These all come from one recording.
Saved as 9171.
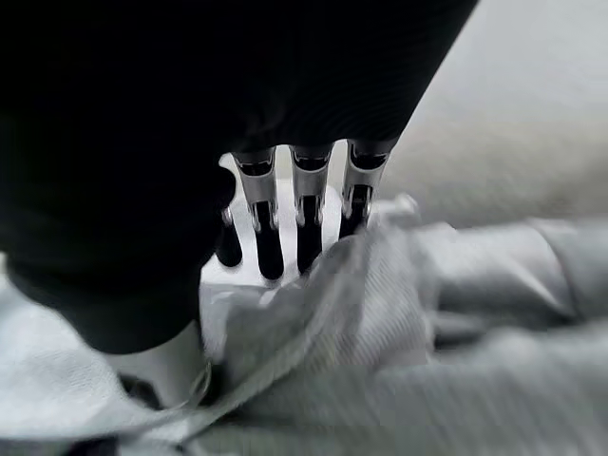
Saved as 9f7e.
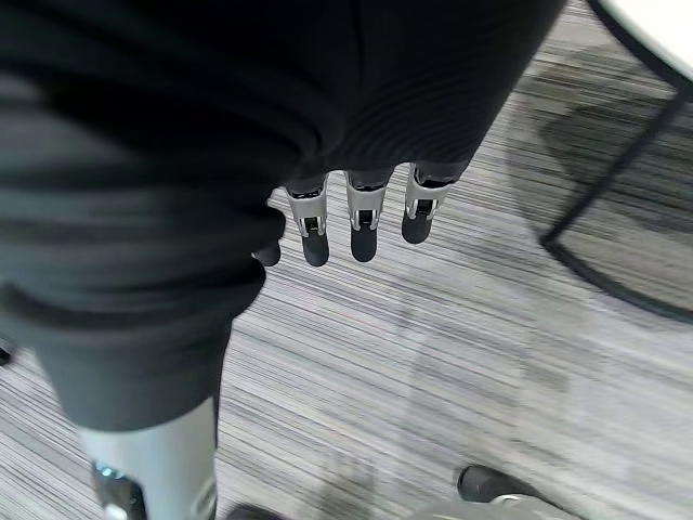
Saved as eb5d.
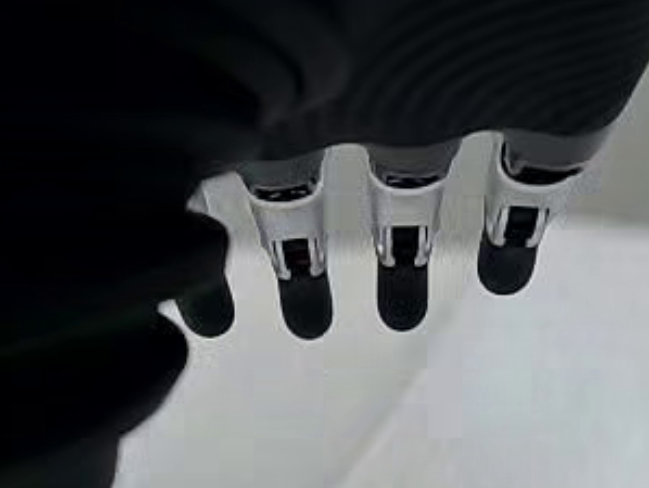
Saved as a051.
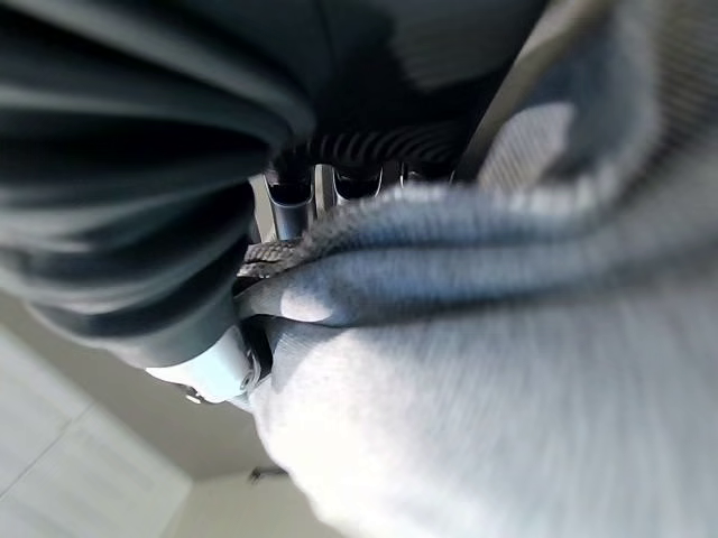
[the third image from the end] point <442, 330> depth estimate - 60.1 cm
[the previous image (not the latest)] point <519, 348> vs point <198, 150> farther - point <519, 348>
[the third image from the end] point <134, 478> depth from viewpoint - 6.8 cm
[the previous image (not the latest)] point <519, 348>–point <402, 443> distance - 11.6 cm
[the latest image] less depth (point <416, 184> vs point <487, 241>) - point <487, 241>
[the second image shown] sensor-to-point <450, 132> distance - 8.9 cm
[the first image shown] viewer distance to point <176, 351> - 7.5 cm
